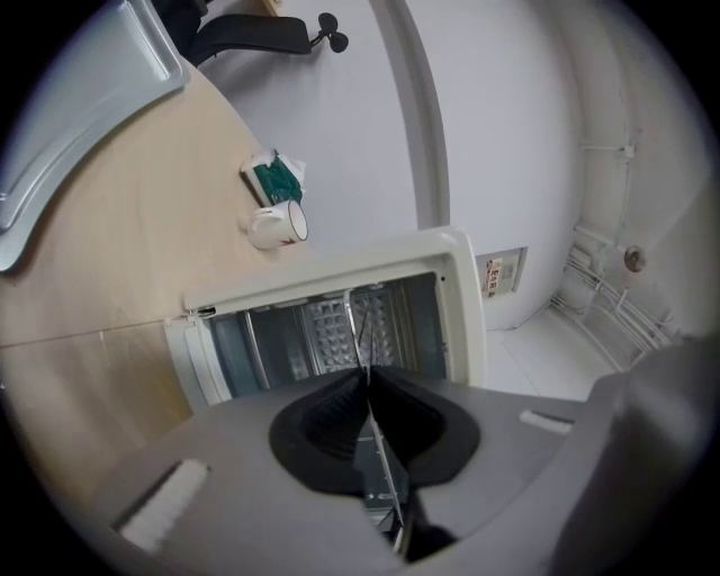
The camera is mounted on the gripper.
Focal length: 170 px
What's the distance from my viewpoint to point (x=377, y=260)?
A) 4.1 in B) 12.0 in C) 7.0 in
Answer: A
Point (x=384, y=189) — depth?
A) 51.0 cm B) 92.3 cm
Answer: B
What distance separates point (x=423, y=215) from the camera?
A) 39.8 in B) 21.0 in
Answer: A
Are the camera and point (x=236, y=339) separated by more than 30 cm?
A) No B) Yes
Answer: A
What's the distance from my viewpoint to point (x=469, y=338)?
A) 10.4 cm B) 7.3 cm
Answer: A
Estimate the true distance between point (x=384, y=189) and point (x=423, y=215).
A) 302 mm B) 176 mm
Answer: A
